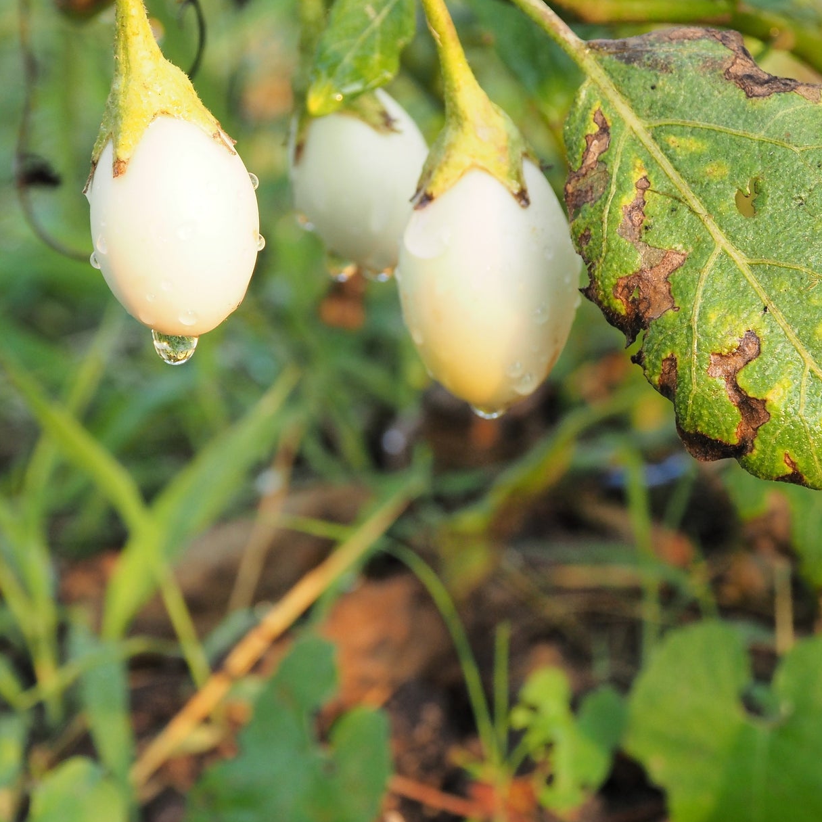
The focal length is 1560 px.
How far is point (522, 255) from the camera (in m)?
0.327
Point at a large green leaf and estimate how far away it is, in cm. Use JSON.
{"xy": [361, 39], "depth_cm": 35.1}
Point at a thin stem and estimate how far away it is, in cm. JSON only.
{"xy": [271, 632], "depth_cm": 50.4}
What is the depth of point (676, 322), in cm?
30.5
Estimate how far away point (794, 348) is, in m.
0.298
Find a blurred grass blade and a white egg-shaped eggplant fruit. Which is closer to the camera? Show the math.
Blurred grass blade: pixel (194, 503), depth ≈ 49.7 cm
White egg-shaped eggplant fruit: pixel (488, 286), depth ≈ 32.8 cm
Compare the depths: 32.8 < 49.7
Closer: white egg-shaped eggplant fruit
